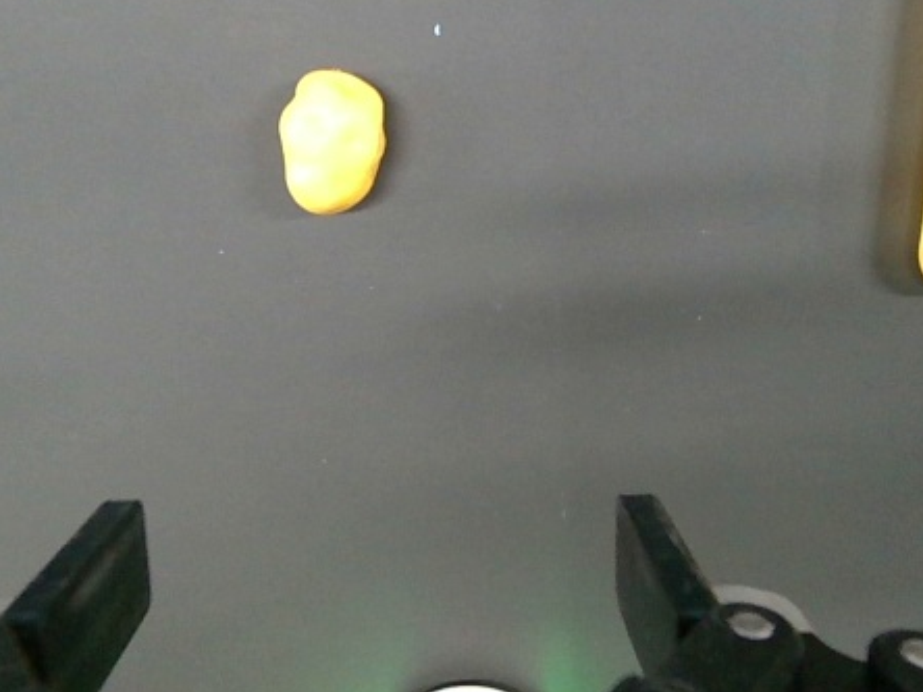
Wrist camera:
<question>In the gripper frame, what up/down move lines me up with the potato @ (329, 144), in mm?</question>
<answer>The gripper's vertical error to the potato @ (329, 144), expressed in its own frame, is 95 millimetres up.</answer>
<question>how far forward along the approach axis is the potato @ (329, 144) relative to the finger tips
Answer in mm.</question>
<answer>Around 350 millimetres to go.</answer>
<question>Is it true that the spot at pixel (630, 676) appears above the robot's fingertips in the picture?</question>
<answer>No.</answer>
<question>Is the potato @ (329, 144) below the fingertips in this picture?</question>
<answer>No.</answer>
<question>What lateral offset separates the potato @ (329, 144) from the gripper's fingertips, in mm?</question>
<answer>Roughly 56 millimetres to the left for the potato @ (329, 144).</answer>
